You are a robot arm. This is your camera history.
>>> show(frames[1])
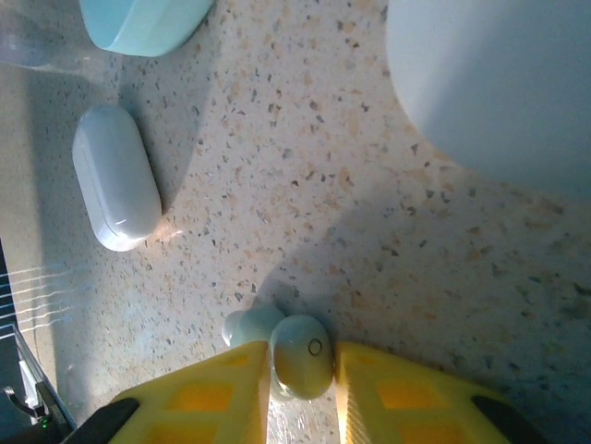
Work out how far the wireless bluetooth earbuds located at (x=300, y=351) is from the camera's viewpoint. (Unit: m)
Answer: 0.090 meters
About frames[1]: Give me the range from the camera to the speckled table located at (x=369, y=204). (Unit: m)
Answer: 0.081 meters
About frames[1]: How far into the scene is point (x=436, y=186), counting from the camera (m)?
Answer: 0.070 meters
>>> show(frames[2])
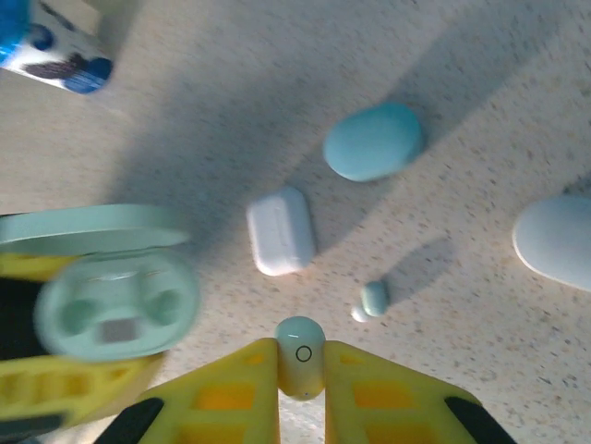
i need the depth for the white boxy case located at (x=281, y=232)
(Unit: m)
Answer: 0.242 meters
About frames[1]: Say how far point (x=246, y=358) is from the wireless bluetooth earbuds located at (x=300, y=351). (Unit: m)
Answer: 0.016 meters
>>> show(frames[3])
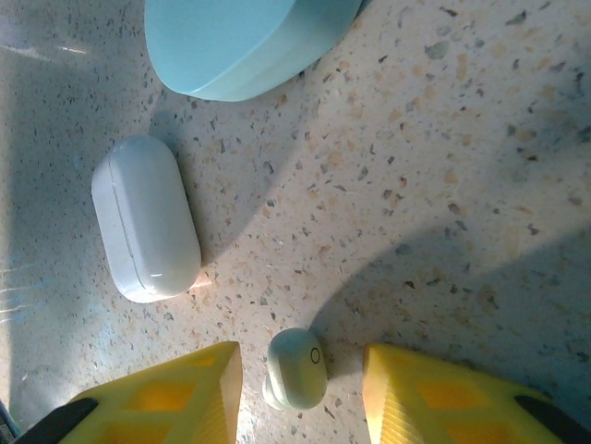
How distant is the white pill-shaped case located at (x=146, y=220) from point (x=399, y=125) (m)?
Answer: 0.085 meters
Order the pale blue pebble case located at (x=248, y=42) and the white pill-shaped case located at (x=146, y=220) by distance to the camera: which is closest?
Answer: The pale blue pebble case
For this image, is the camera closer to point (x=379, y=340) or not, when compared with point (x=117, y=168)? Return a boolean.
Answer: True
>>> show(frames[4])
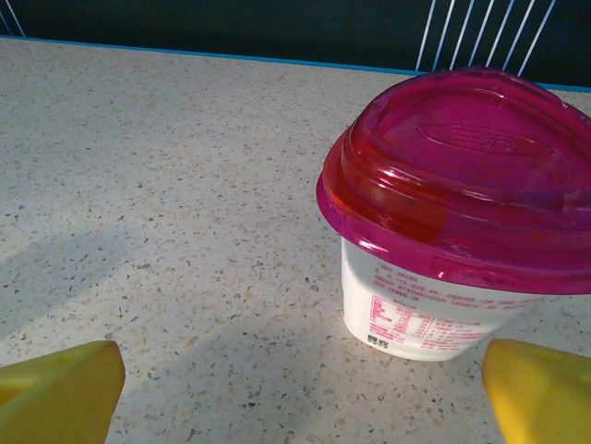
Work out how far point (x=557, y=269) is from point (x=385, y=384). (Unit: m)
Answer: 0.103 meters
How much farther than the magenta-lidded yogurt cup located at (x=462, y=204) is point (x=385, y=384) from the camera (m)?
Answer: 0.072 meters
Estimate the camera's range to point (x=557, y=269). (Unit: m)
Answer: 0.094 meters
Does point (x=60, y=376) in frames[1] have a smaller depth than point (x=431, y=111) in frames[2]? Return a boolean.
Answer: False
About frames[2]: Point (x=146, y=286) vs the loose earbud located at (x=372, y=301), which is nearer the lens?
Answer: Point (x=146, y=286)
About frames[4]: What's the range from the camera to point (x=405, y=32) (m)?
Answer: 0.391 meters
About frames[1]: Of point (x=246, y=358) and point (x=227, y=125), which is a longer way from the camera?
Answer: Point (x=227, y=125)
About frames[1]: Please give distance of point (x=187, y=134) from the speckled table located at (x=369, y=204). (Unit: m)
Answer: 0.078 meters
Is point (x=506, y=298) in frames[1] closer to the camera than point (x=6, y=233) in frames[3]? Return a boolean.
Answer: True
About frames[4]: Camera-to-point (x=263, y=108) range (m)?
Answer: 0.334 meters
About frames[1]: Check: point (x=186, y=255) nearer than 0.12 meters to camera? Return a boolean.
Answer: False
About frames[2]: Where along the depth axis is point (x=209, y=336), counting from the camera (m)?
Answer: 0.287 meters
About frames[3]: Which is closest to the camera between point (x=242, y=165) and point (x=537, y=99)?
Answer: Point (x=537, y=99)
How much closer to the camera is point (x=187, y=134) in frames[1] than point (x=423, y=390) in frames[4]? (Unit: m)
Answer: 0.039 meters
